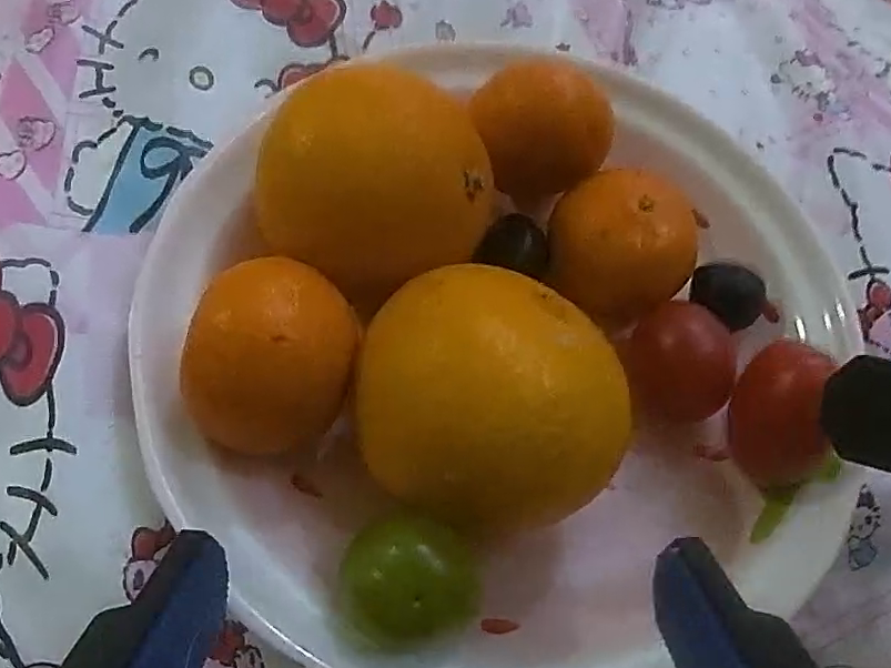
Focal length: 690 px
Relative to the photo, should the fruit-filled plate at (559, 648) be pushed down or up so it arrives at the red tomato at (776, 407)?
up

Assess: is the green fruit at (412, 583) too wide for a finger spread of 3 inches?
no

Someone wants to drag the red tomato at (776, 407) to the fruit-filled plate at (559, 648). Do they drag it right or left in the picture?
left

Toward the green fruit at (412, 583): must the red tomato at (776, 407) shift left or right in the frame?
left

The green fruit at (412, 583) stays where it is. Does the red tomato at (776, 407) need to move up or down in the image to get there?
down

